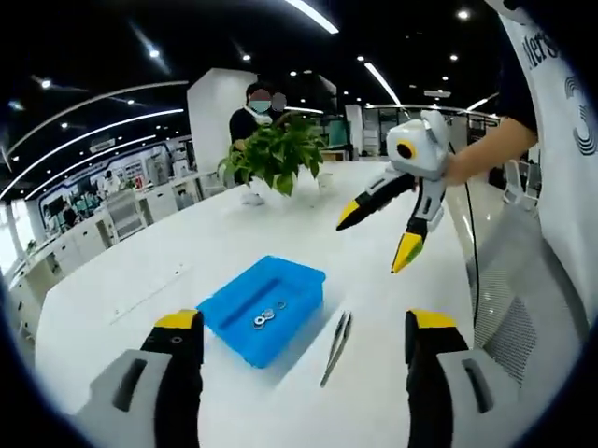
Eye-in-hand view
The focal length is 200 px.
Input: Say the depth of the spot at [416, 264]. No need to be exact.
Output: ~0.35 meters
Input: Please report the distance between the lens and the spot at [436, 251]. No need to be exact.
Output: ~0.37 meters
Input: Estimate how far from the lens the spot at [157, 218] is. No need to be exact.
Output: ~2.04 meters
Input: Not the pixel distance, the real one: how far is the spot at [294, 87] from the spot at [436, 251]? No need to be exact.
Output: ~4.91 meters
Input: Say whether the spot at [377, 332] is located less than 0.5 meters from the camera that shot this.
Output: yes
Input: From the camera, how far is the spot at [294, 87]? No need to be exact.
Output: ~3.90 meters
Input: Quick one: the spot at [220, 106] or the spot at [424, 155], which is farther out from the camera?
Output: the spot at [220, 106]
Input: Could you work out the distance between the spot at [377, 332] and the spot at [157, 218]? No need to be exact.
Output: ~2.68 meters
